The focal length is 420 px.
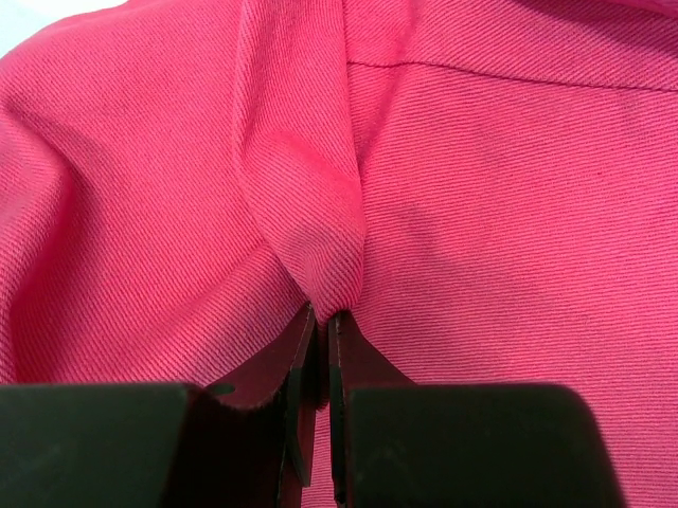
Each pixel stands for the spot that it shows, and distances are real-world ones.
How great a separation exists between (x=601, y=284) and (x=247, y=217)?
0.12m

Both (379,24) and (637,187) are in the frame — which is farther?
(379,24)

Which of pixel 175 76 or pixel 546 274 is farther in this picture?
pixel 175 76

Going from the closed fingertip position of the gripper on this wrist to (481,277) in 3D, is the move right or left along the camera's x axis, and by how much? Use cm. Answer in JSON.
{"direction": "right", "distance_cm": 5.0}

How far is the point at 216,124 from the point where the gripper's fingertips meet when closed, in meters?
0.08

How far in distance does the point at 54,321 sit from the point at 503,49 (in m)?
0.18

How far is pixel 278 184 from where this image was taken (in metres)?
0.14

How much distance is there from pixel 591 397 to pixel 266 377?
10.4cm

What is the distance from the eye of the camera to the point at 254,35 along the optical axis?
0.14 m

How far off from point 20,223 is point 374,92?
130mm

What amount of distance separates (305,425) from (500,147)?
0.11 m

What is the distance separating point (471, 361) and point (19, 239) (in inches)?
6.10

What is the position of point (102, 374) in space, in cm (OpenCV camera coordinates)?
(-8.3, 4.1, 14.3)

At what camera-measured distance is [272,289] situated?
139 millimetres

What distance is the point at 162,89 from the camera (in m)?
0.16

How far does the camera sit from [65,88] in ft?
0.52

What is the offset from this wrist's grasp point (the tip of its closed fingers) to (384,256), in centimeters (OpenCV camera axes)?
(1.9, -1.9, -1.0)

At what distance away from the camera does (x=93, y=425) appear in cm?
3.2

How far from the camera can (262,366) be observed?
88 millimetres

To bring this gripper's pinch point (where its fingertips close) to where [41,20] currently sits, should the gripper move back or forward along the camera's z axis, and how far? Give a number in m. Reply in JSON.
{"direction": "forward", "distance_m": 0.071}

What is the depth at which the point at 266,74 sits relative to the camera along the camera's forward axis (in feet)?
0.48

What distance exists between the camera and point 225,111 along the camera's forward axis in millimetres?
153

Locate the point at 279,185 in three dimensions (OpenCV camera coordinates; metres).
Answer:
(-0.020, -0.023, 0.135)

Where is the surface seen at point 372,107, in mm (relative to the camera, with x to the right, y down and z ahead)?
(11, -53, 149)

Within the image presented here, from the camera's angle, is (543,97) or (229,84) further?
(229,84)
